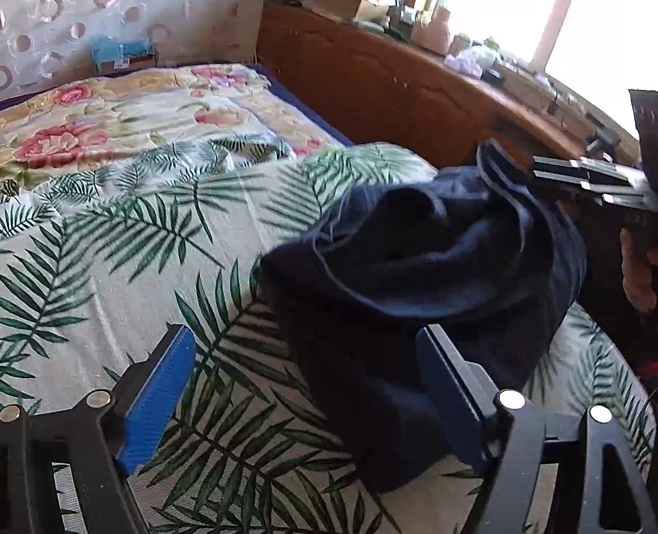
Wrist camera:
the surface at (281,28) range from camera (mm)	1567
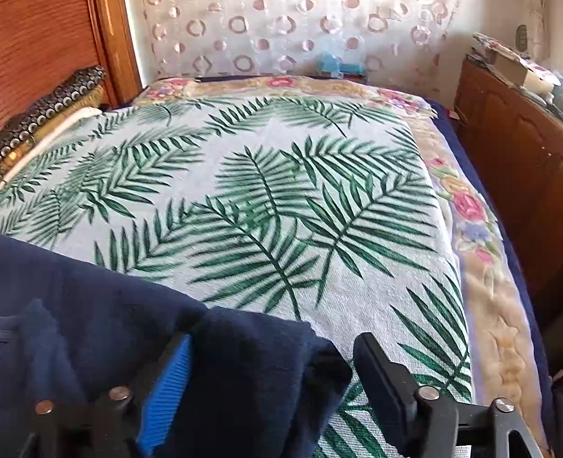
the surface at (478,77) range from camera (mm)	1251
